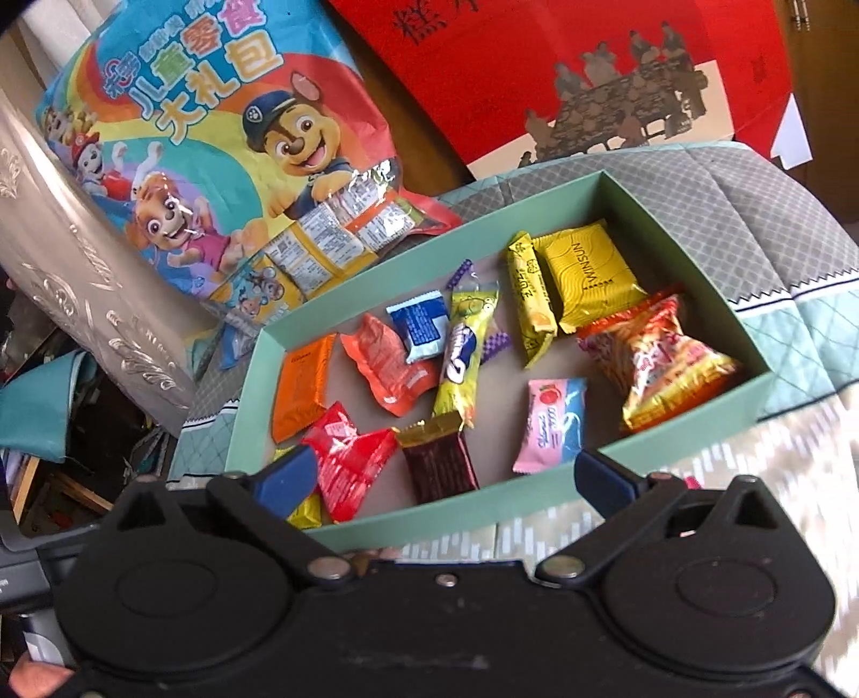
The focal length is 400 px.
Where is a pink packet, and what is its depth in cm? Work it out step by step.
Position in the image: (556, 403)
Endpoints: (527, 424), (582, 428)
Span in pixels = sqrt((582 - 527)^2 + (428 - 424)^2) = 55 px
Actual span ≈ 3.4 cm
Distance = focal length * actual span / span in pixels = 400 * 3.4 / 55 = 24.7 cm
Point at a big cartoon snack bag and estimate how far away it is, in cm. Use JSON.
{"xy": [210, 124], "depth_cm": 34.3}
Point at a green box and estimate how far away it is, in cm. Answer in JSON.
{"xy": [595, 197], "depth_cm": 32.6}
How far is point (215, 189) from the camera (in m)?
0.39
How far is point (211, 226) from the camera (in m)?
0.41
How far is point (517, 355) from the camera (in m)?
0.30
